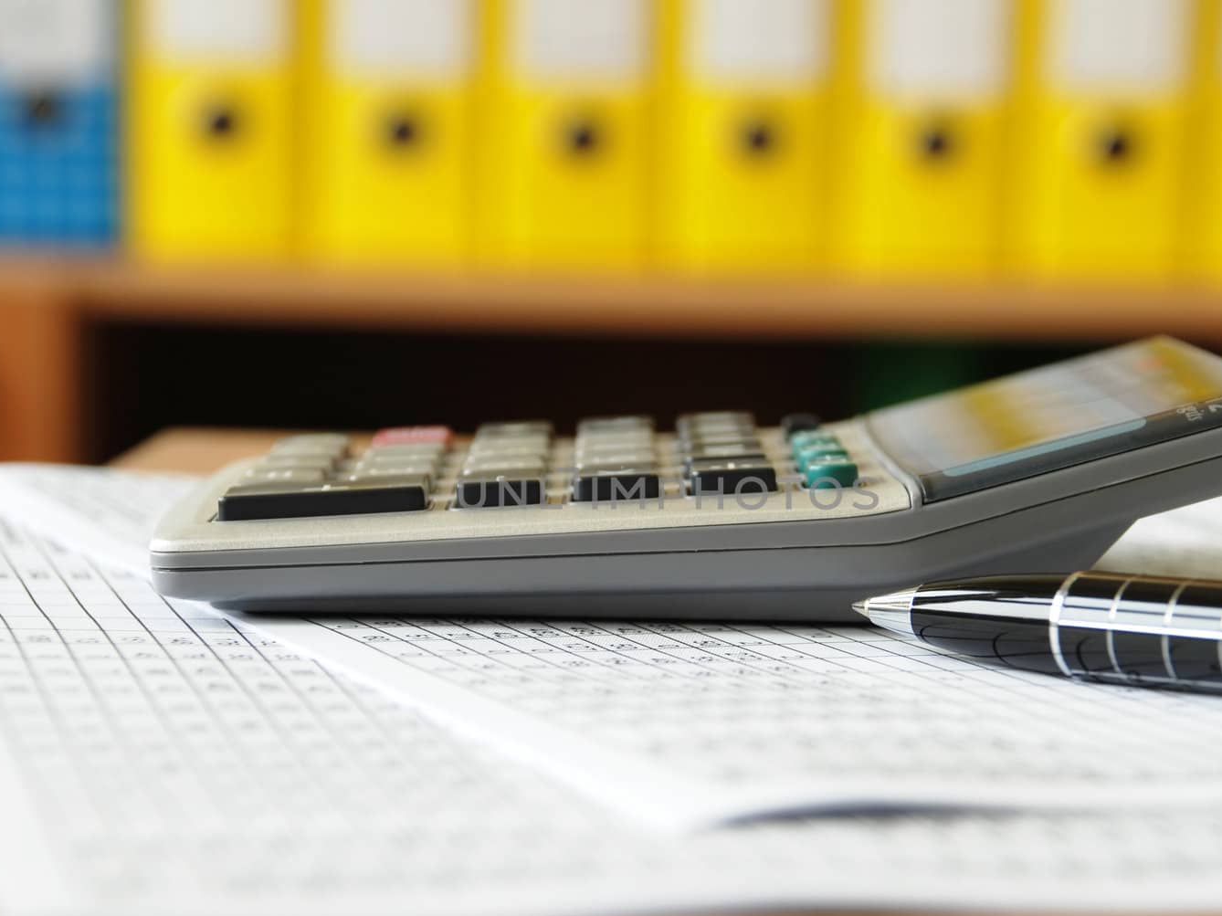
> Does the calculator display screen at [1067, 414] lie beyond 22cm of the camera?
Yes
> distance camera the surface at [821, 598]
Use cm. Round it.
31cm
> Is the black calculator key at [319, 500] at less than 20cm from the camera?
No
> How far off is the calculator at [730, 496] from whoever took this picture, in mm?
313mm
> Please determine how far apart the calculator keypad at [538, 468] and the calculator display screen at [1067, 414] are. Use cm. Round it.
7cm
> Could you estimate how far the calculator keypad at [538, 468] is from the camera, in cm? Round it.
33cm
